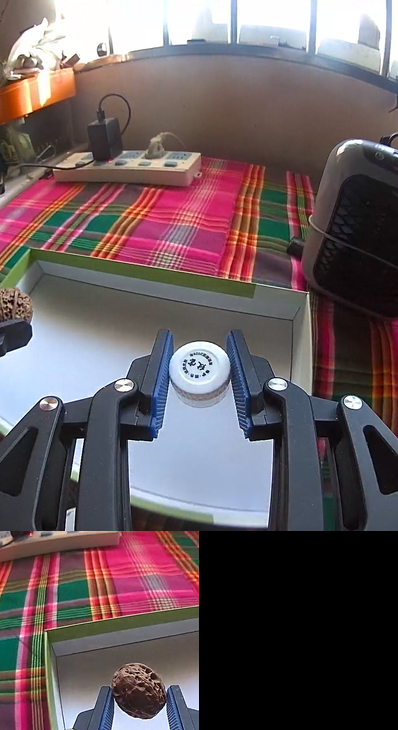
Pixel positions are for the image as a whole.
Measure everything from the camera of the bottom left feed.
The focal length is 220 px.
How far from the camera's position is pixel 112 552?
0.307 metres

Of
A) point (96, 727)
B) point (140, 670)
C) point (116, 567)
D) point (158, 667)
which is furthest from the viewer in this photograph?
point (116, 567)

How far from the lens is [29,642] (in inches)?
8.04

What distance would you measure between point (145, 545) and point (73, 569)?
0.125m

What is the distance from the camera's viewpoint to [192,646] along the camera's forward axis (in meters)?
0.187

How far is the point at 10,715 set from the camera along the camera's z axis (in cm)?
15.7

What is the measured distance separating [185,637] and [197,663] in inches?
1.15

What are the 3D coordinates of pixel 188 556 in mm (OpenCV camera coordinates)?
(132, -115, 304)

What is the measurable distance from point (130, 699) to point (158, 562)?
0.787 feet

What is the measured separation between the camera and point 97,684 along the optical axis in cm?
16.9

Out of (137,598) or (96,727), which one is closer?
(96,727)

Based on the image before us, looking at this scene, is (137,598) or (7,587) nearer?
(137,598)

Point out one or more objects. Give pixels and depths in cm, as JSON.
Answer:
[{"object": "brown wrinkled walnut", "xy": [138, 690], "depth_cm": 9.7}]

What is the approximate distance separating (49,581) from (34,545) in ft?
0.275

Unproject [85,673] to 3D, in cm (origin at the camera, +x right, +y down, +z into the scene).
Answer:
(-1.2, 3.4, 17.7)

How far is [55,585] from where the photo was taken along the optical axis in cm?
26.0

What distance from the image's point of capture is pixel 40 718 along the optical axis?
15.5 centimetres

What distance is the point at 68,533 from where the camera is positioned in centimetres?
30.6
